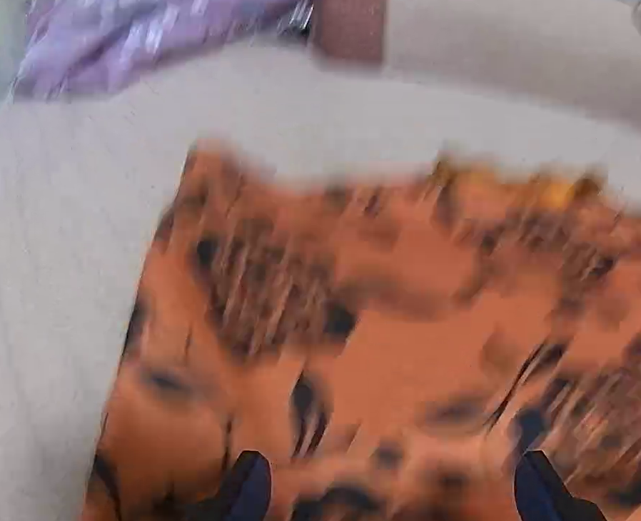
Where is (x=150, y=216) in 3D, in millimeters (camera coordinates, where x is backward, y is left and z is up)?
(-296, 120, 34)

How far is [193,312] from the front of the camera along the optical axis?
0.178 metres

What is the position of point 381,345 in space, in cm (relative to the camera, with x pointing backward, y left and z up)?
(-17.3, -2.4, -3.4)

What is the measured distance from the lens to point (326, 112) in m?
0.428

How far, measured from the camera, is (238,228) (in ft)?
0.732

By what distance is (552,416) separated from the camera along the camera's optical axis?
0.142 metres

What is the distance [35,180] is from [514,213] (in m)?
0.412

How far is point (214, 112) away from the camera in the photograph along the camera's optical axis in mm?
424

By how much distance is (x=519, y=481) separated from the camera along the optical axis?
0.297 feet

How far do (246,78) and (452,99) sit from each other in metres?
0.243

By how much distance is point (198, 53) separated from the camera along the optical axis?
0.535 m

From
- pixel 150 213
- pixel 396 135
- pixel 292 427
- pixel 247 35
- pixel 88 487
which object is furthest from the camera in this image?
pixel 247 35

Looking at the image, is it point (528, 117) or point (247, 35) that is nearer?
point (528, 117)

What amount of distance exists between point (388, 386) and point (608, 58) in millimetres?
618

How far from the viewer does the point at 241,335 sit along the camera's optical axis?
176 mm

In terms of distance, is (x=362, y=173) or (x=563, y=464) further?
(x=362, y=173)

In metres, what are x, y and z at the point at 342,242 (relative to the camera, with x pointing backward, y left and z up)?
(-0.225, -0.011, 0.009)

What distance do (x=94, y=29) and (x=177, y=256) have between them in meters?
0.491

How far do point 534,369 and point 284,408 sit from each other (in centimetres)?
10.2

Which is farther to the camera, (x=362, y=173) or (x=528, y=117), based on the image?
(x=528, y=117)

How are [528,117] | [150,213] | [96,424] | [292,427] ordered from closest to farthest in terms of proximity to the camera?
[292,427]
[96,424]
[150,213]
[528,117]

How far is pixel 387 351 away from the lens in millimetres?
170

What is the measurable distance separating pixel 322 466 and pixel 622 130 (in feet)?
2.008
